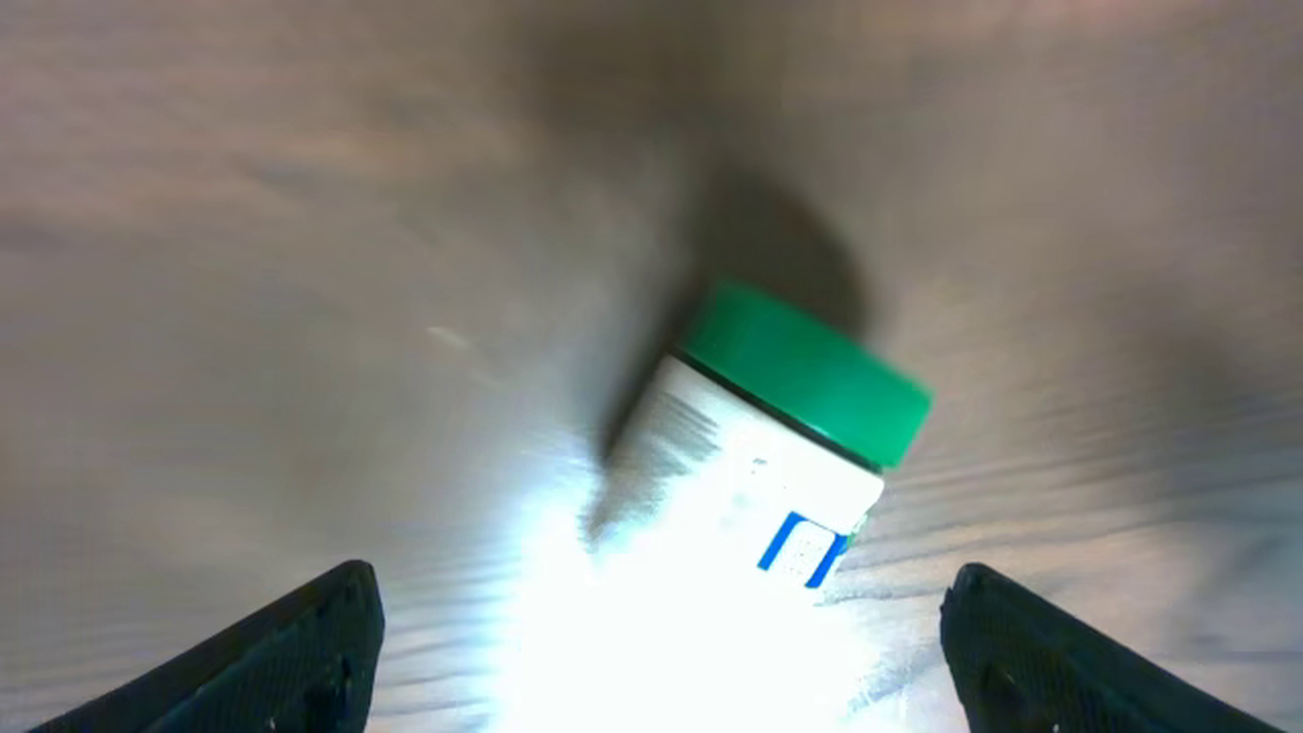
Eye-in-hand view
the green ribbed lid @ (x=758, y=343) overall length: 6.7cm
